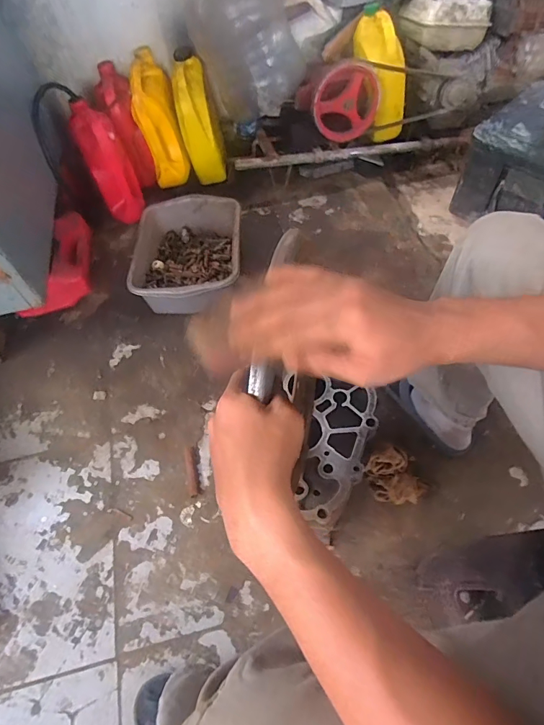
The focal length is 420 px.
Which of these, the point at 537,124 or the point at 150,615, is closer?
the point at 150,615

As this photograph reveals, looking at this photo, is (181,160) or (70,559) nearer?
(70,559)

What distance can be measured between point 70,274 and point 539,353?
40.55 inches

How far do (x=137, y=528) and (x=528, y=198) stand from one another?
1.231m

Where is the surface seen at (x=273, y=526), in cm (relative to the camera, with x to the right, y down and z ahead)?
(0.1, 9.7, 24.2)

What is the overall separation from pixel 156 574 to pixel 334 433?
0.429 m

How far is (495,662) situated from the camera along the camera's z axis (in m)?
0.285

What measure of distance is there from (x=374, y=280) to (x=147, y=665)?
929 millimetres

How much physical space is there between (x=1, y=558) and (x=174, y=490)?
0.328 meters

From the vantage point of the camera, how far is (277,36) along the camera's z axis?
1.095m

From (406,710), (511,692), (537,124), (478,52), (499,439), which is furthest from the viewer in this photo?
(478,52)

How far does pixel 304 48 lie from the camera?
1.199 meters

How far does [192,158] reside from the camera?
1286 millimetres

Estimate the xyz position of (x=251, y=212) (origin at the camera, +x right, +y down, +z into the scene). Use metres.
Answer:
(-0.062, -0.466, 1.309)

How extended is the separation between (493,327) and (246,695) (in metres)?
0.293

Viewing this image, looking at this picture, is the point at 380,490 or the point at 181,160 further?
the point at 181,160

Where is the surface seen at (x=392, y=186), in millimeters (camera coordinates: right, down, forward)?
(396, -576, 1368)

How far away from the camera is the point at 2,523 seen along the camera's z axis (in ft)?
2.633

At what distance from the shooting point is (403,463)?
2.417 feet

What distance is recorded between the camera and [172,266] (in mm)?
1049

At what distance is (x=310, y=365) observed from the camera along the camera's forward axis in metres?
0.296

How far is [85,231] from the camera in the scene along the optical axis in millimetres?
1153

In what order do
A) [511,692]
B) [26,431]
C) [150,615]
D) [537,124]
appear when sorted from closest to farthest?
[511,692], [150,615], [26,431], [537,124]
